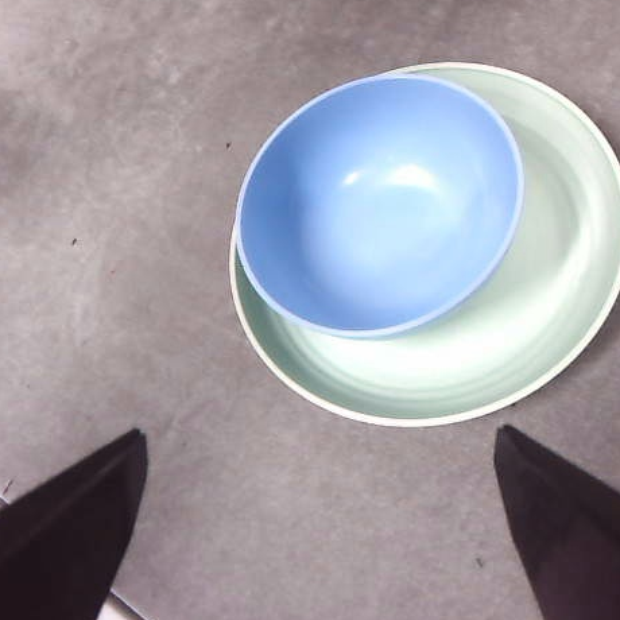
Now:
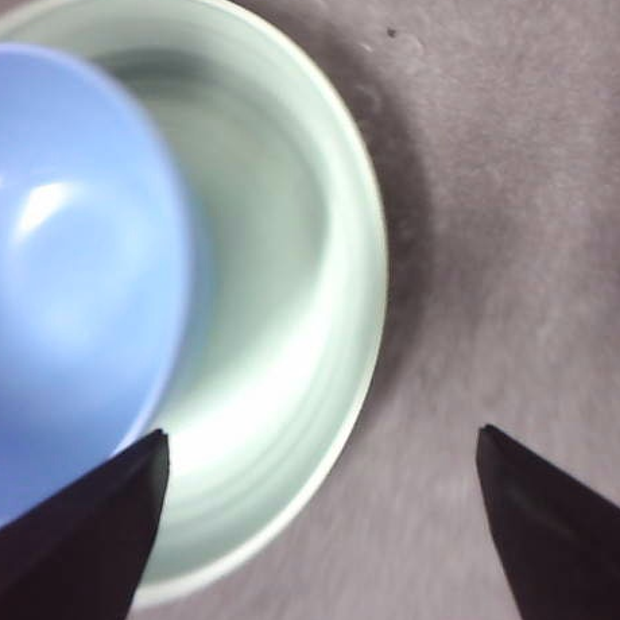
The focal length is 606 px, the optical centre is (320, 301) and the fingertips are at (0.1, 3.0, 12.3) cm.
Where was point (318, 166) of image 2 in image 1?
[579, 198]
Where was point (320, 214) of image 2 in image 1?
[572, 229]
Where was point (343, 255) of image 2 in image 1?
[584, 256]
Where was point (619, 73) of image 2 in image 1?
out of view
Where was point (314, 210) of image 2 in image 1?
[568, 226]
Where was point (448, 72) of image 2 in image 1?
out of view
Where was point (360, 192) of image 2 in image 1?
[611, 217]
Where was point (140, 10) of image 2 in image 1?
[479, 81]
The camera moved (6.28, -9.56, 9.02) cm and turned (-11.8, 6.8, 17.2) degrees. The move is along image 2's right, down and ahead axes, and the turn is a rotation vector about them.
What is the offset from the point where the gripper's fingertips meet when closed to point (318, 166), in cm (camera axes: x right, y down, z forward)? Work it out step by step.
Match in image 1: (579, 198)
Lens distortion: small
Without the rotation = (579, 198) rotated by (11.8, -6.8, -17.2) degrees = (452, 6)
Disparity in y = 6 - 166 = -160 px
Pixels from centre = 6 - 301 = -295 px
Depth = (focal length * move down - pixels from centre * move ahead) / disparity = (606 * (-9.56) - (-295) * 9.02) / (-160) = (-5793.36 - (-2660.9)) / (-160) = -3132.46 / (-160) = 19.6 cm
Right of the camera = (x - centre x) * depth / focal length = (318 - 320) * 19.6 / 606 = -0.1 cm
Down from the camera = (y - centre y) * depth / focal length = (166 - 301) * 19.6 / 606 = -4.4 cm
From the fingertips = (right, down, depth) - fingertips = (-0.1, -4.4, 19.6) - (0.1, 3.0, 12.3) = (-0.2, -7.4, 7.3) cm
Is that point where the fingertips would close? no
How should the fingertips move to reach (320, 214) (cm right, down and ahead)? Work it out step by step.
Match in image 1: (572, 229)
Lens distortion: small
Without the rotation = (572, 229) rotated by (11.8, -6.8, -17.2) degrees = (453, 41)
Disparity in y = 41 - 214 = -173 px
Pixels from centre = 41 - 301 = -260 px
Depth = (focal length * move down - pixels from centre * move ahead) / disparity = (606 * (-9.56) - (-260) * 9.02) / (-173) = (-5793.36 - (-2345.2)) / (-173) = -3448.16 / (-173) = 19.9 cm
Right of the camera = (x - centre x) * depth / focal length = (320 - 320) * 19.9 / 606 = 0.0 cm
Down from the camera = (y - centre y) * depth / focal length = (214 - 301) * 19.9 / 606 = -2.9 cm
From the fingertips = (right, down, depth) - fingertips = (0.0, -2.9, 19.9) - (0.1, 3.0, 12.3) = (-0.1, -5.9, 7.6) cm
Is that point where the fingertips would close? no
